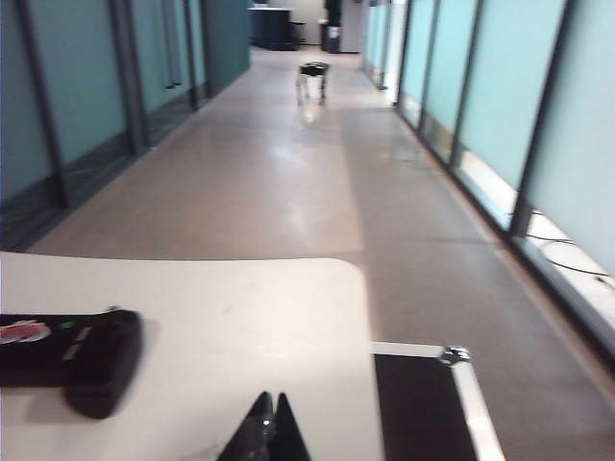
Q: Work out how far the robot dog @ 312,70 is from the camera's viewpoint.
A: Maybe 638.3 cm.
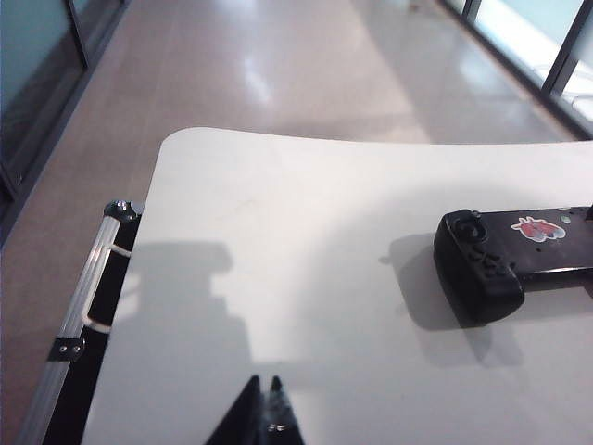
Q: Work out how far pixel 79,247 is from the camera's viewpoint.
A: Maybe 137.6 cm.
